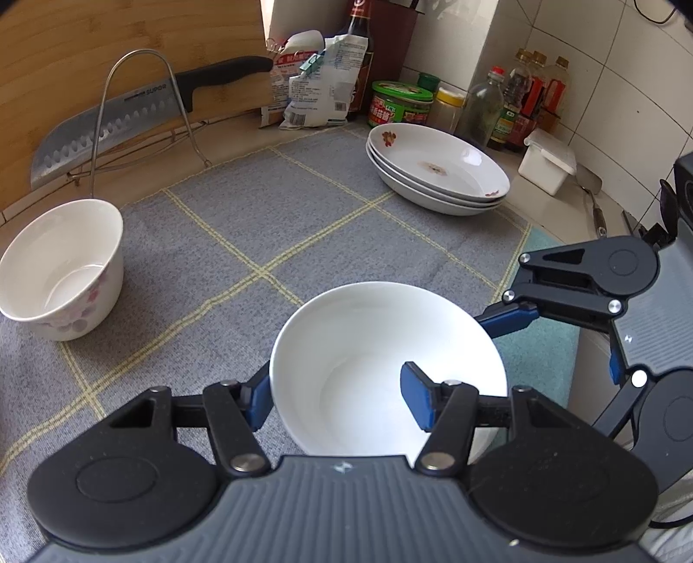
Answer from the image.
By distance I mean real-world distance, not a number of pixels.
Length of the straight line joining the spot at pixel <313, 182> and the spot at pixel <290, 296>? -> I get 6.4in.
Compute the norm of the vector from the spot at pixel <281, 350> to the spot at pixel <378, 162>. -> Just about 9.9in.
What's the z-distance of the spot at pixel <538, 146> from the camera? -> That's 18.1in.
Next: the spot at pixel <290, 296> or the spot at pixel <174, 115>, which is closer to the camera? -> The spot at pixel <290, 296> is closer.
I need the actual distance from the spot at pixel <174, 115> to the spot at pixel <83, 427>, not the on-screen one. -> Best guess: 11.7in.
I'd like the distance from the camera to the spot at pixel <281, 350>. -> The spot at pixel <281, 350> sits about 5.6in away.
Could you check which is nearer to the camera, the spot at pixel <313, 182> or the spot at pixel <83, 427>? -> The spot at pixel <83, 427> is nearer.
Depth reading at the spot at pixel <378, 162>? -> It's 12.7in away.
